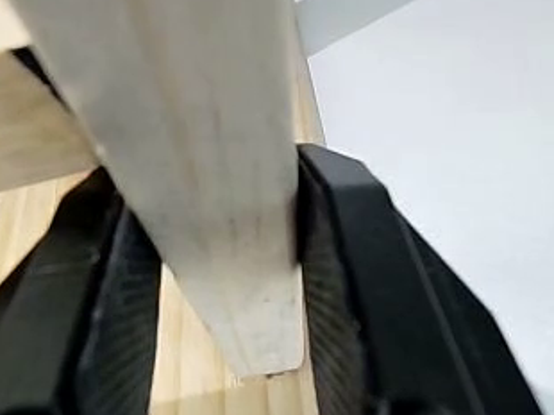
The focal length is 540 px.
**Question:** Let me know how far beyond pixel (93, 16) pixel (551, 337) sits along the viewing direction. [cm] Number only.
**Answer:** 10.3

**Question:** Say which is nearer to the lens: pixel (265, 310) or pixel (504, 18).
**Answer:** pixel (265, 310)

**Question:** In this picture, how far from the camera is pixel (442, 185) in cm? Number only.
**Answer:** 18.6

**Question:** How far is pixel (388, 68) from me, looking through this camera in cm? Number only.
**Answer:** 22.8

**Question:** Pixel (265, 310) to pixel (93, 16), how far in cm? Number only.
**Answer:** 7.7

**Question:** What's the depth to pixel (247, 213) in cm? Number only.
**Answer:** 7.6

